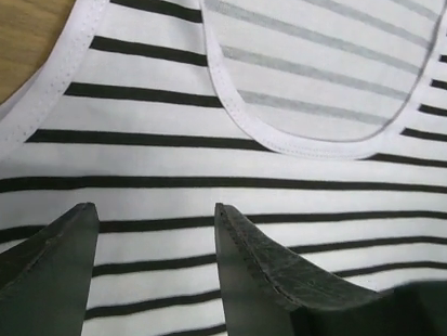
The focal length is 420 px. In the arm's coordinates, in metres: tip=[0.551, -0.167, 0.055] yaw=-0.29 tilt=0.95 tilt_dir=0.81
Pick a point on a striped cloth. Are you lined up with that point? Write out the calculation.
Striped cloth: at (299, 62)
Where the gripper would land if lowered vertically: (118, 200)
Error right in the image ≈ 0.101 m
Error up in the image ≈ 0.063 m
Image right, in the arm's axes = (cos(yaw), sin(yaw)) = (cos(-0.29), sin(-0.29)) = (0.958, -0.286)
Image up, in the arm's axes = (-sin(yaw), cos(yaw)) = (0.286, 0.958)
Move = error right × image right + error up × image up = 0.101 × (0.958, -0.286) + 0.063 × (0.286, 0.958) = (0.115, 0.031) m
New position = tip + move = (0.551, -0.167) + (0.115, 0.031) = (0.666, -0.136) m
Length of the move = √(0.115² + 0.031²) = 0.119 m
Lined up (within 0.02 m)? 0.119 ≥ 0.02, so no
